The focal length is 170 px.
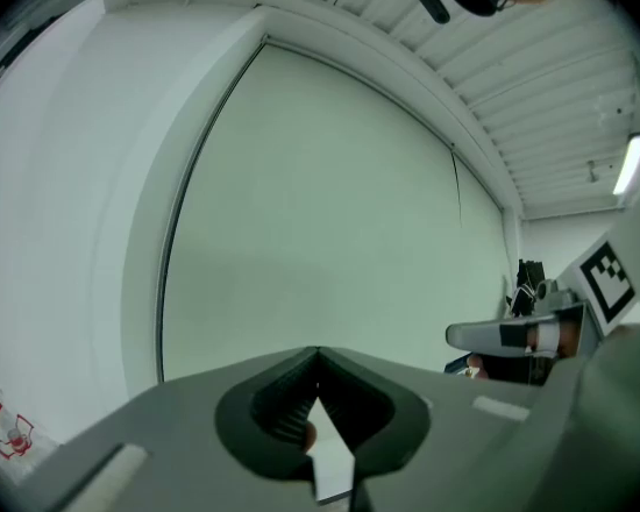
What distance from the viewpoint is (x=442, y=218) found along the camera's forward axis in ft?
3.271

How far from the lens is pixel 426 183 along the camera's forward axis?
37.73 inches

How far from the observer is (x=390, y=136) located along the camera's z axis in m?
0.873

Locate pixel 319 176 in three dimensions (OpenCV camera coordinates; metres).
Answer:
(-0.002, -0.315, 0.661)

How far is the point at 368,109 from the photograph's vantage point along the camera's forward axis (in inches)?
32.69

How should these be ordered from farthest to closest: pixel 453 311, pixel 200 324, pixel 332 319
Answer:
pixel 453 311, pixel 332 319, pixel 200 324

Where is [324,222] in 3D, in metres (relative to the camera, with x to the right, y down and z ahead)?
(0.015, -0.124, 0.649)

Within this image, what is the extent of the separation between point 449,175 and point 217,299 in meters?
1.657

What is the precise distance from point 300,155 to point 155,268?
2.047ft

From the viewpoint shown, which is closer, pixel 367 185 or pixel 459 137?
pixel 367 185

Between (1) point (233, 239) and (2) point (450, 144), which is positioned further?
(2) point (450, 144)

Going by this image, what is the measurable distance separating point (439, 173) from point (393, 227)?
71.7cm

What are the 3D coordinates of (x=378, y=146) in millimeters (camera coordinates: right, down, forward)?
(309, -583, 822)

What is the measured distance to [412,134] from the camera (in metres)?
0.976

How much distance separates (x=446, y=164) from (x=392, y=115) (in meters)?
0.590

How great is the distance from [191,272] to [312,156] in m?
0.609

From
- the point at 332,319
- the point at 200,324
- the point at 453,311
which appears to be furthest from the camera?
the point at 453,311

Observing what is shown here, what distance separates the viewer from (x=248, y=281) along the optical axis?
1.723 feet

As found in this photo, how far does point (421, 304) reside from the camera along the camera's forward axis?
0.840 metres

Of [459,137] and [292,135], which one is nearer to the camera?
[292,135]

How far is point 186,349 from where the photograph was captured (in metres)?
0.418

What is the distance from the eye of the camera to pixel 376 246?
2.423 feet

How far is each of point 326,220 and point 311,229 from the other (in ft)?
0.242
